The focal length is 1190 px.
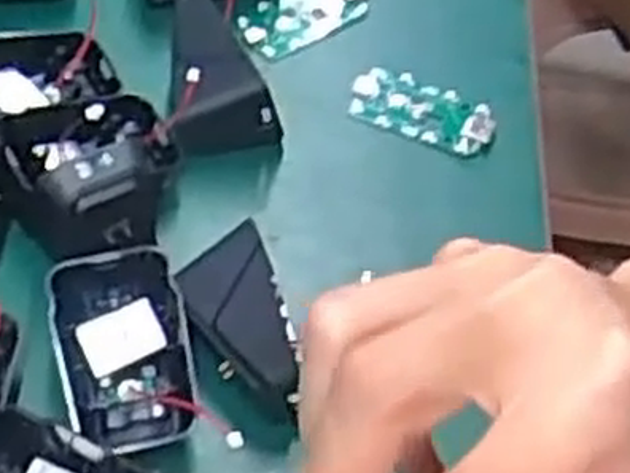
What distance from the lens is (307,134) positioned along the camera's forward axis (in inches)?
20.19

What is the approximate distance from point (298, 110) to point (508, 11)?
0.127 metres

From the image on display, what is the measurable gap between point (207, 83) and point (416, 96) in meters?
0.102

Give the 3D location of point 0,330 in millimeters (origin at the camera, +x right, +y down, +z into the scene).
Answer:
(-114, 34, 436)

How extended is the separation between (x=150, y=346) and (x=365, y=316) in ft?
0.676

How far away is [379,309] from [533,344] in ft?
0.104

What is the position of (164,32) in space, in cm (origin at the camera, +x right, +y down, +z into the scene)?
(-6.9, -9.4, 54.8)

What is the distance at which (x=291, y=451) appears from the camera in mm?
437

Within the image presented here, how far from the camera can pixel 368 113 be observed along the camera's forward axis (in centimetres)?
52.7

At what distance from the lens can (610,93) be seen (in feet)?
5.199

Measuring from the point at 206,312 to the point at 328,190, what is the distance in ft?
0.325

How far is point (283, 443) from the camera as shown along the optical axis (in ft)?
1.440

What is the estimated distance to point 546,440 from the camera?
0.229 m

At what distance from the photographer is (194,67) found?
1.589 ft

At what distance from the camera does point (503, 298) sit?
9.43 inches

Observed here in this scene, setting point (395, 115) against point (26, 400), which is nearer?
point (26, 400)

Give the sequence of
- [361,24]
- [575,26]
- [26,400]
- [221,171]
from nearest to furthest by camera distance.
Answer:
[26,400] < [221,171] < [361,24] < [575,26]

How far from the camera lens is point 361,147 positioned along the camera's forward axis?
0.516m

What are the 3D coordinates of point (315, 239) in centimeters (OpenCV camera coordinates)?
(0.0, 0.1, 48.6)

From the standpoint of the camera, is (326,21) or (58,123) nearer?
(58,123)

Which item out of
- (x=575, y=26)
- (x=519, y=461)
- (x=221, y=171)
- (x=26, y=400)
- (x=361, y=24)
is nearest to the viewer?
(x=519, y=461)

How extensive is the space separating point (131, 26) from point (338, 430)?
349mm
